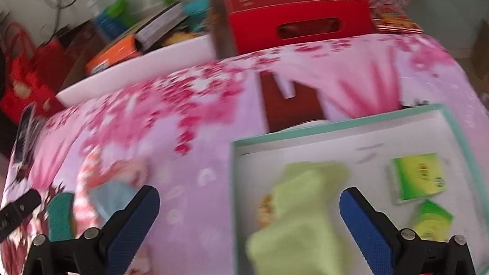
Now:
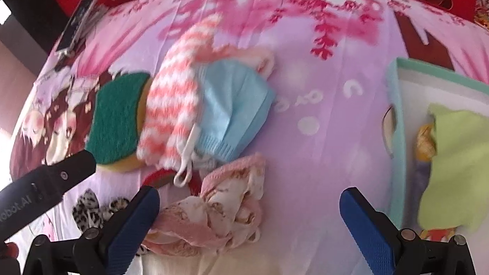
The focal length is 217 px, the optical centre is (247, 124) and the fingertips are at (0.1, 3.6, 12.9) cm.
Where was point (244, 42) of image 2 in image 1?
[129, 154]
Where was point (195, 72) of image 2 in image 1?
[90, 197]
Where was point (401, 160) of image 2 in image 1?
[232, 236]
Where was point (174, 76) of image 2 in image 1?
[81, 200]
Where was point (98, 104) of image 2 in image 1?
[50, 215]
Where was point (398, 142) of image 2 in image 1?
[232, 220]
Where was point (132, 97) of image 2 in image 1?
[66, 212]
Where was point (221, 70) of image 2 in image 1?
[105, 191]
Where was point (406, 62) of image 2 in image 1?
[247, 140]
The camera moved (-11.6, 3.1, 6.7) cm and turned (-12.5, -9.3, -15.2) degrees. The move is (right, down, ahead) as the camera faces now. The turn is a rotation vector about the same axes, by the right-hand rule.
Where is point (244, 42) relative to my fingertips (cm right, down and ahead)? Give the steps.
In image 1: (129, 154)
Lens distortion: too large to triangulate
Depth by eye ≈ 23.5 cm
Right of the camera ≈ -0.3 cm
Down from the camera ≈ -9.3 cm
Offset = (right, down, depth) - fingertips = (-0.3, -9.3, 23.5) - (0.1, 3.6, 12.9) = (-0.4, -12.9, 10.6) cm
Between the fingers? no
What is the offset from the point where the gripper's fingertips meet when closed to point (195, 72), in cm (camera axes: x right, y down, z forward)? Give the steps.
In image 1: (90, 197)
Lens distortion: too large to triangulate
Depth by eye ≈ 15.7 cm
Right of the camera ≈ -3.9 cm
Down from the camera ≈ -3.9 cm
Offset = (right, down, depth) - fingertips = (-3.9, -3.9, 15.7) - (0.1, 3.6, 12.9) = (-4.0, -7.5, 2.8) cm
Between the fingers? no
